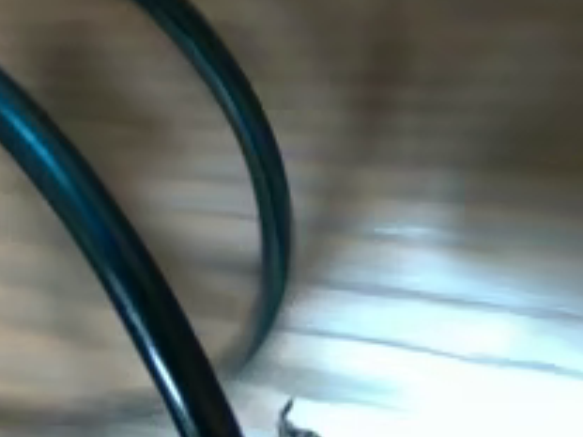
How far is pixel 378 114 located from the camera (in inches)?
5.30

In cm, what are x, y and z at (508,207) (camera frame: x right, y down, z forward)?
(3.0, -0.2, 13.0)

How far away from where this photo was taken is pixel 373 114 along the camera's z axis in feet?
0.44

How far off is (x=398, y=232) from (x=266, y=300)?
24 mm

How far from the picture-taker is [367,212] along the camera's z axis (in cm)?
13.8

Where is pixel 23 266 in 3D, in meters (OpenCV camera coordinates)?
(-0.048, 0.009, 0.162)

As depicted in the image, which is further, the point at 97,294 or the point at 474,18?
the point at 97,294

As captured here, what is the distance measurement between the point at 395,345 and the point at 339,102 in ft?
0.12

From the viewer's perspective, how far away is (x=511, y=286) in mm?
132

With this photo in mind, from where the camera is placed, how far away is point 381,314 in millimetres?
140

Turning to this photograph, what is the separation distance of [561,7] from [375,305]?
5.0 cm

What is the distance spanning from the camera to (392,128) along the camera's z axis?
0.440 feet

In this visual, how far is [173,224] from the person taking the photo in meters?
0.15

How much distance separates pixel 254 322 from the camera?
147 mm

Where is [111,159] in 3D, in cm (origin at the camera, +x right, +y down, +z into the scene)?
(-3.0, -1.0, 15.2)

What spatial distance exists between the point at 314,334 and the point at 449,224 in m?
0.03

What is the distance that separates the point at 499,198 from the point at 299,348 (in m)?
0.04

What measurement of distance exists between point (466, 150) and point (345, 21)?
2.6 cm

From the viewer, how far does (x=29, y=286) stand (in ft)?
0.53
